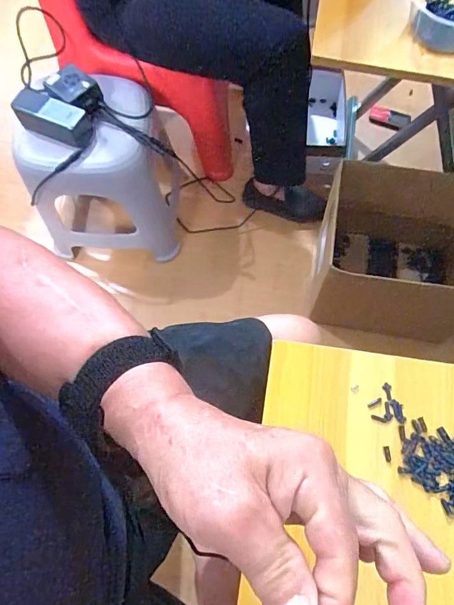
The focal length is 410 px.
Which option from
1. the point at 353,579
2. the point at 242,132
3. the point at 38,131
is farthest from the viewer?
the point at 242,132

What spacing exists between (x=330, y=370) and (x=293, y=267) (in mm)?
709

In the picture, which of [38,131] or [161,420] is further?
[38,131]

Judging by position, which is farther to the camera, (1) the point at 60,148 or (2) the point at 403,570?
(1) the point at 60,148

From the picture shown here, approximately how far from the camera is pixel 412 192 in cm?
94.7

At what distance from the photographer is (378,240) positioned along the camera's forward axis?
1.080 m

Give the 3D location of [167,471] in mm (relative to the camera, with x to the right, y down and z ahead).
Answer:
(-26, 76, 182)

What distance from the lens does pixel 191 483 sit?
0.566 ft

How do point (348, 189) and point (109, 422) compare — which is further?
point (348, 189)

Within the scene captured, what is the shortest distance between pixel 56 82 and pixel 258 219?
1.753 feet

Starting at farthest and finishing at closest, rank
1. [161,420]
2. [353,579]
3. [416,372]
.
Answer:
[416,372] > [161,420] > [353,579]

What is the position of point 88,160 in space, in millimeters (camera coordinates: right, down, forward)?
(-267, -277, 894)

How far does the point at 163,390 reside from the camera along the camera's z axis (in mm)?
214

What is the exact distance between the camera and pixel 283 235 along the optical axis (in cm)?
114.6

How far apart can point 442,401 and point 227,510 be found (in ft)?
1.186

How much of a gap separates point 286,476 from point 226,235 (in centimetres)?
103.6

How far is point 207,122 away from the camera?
47.44 inches

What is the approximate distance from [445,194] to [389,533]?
3.082ft

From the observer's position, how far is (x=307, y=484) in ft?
0.545

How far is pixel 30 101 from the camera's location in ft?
3.072

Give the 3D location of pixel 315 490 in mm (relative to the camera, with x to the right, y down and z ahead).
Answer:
(38, 81, 165)

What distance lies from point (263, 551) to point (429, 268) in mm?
1084

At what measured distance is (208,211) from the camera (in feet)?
3.895
